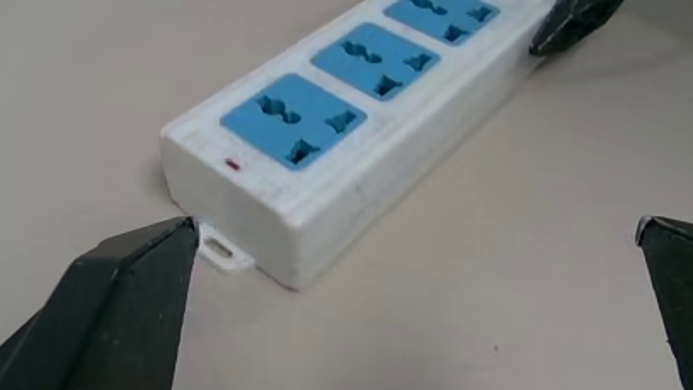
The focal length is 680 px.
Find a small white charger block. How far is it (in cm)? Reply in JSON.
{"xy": [305, 149], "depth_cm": 20.2}
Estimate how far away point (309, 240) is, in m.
0.19
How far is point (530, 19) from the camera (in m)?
0.26
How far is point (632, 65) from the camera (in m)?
0.28
